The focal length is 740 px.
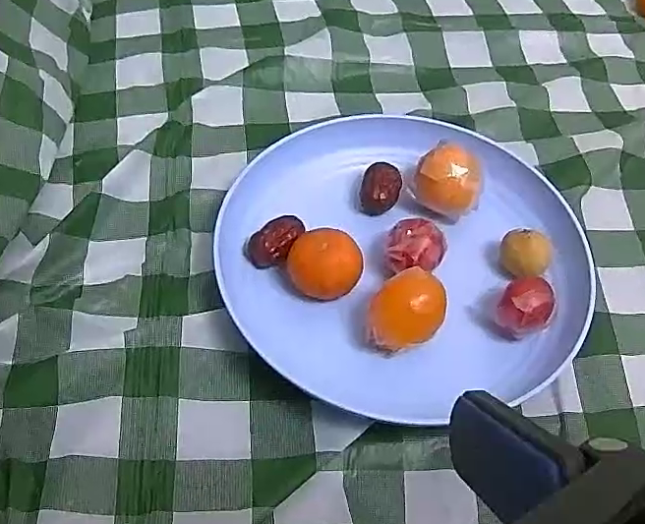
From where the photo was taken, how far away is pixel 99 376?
332mm

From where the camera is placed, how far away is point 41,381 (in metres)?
0.329

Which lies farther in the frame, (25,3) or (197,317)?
(25,3)

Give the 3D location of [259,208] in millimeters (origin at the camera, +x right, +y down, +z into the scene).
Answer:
(-34, -29, 394)

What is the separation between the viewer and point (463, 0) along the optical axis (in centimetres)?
55.0

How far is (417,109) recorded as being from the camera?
1.521ft

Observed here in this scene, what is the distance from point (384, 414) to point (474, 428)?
20.4 centimetres

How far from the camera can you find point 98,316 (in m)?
0.354

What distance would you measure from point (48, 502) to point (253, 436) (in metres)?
0.096

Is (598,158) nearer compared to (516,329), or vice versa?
(516,329)

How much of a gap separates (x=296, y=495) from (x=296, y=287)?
0.367 ft

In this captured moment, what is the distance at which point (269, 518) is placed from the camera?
295mm

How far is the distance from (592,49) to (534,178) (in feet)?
0.615

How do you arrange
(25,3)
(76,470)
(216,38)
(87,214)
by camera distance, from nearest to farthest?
1. (76,470)
2. (87,214)
3. (25,3)
4. (216,38)

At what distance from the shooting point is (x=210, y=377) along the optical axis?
339mm

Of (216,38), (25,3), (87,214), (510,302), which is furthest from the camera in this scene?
(216,38)

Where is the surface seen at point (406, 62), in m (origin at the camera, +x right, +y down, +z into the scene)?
(0.061, -0.139, 0.499)

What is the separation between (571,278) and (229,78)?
0.251 metres

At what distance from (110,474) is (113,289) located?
103 mm

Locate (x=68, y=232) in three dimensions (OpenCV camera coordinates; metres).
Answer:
(-0.136, -0.015, 0.377)

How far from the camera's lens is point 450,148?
1.310 ft

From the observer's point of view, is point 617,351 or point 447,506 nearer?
point 447,506

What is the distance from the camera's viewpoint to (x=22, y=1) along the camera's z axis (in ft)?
1.357
